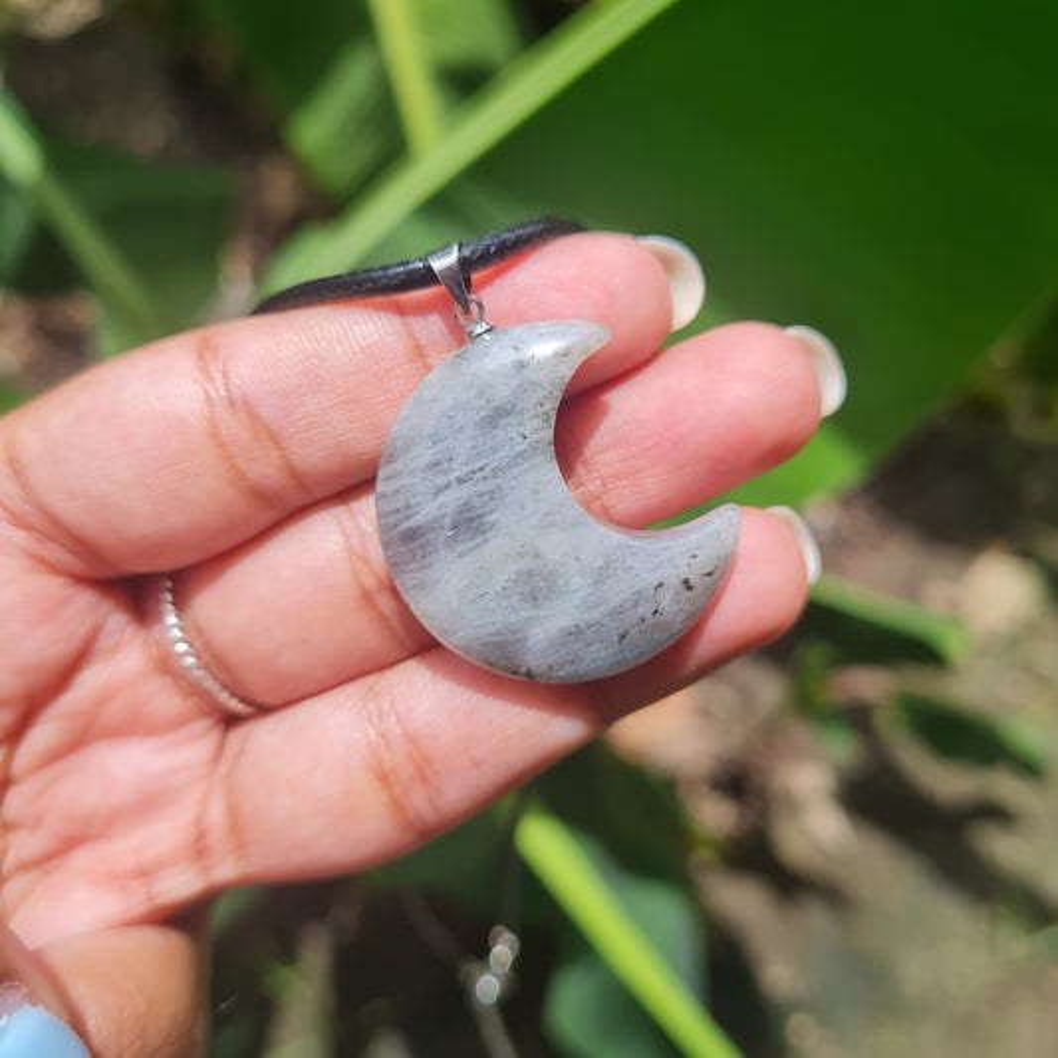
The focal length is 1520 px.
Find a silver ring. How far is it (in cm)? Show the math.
Location: (195, 658)
Endpoints: (159, 584), (237, 715)
Size in the image = √((237 - 159)² + (715 - 584)²) = 152 px
Physical size ≈ 1.8 cm
Distance from the camera = focal length · physical size / size in the image = 1520 · 1.8 / 152 = 18.0 cm
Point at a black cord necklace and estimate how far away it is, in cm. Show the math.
Location: (419, 268)
Endpoints: (253, 312), (578, 225)
Size in the image = √((578 - 253)² + (312 - 225)²) = 336 px
Physical size ≈ 3.7 cm
Distance from the camera = focal length · physical size / size in the image = 1520 · 3.7 / 336 = 16.7 cm
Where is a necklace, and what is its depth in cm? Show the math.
Location: (519, 499)
Endpoints: (396, 268), (614, 673)
Size in the image = √((614 - 396)² + (673 - 268)²) = 460 px
Physical size ≈ 5.1 cm
Distance from the camera = focal length · physical size / size in the image = 1520 · 5.1 / 460 = 16.9 cm
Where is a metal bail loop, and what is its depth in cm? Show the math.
Location: (459, 290)
Endpoints: (441, 251), (479, 336)
Size in the image = √((479 - 441)² + (336 - 251)²) = 93 px
Physical size ≈ 1.0 cm
Distance from the camera = focal length · physical size / size in the image = 1520 · 1.0 / 93 = 16.3 cm
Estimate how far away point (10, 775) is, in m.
0.179
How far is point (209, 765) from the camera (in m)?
0.185
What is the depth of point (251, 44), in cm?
25.8
